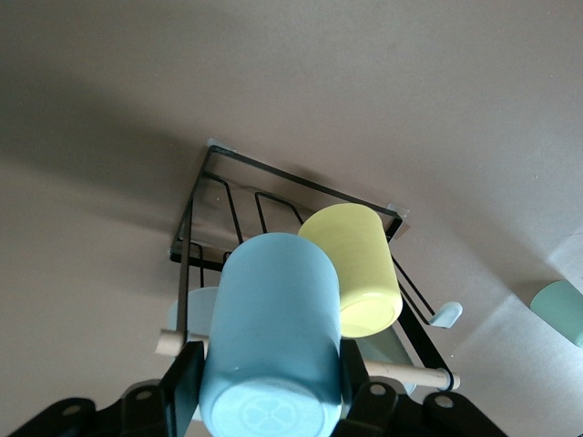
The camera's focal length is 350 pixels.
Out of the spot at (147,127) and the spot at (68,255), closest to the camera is the spot at (147,127).
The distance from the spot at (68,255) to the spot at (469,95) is 43 centimeters.
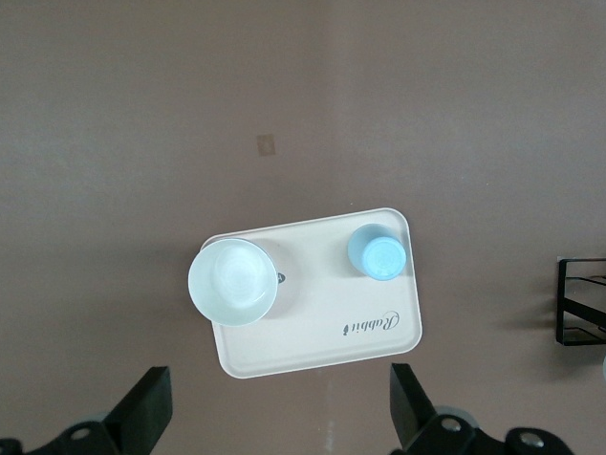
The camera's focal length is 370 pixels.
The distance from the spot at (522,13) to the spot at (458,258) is 36 centimeters.
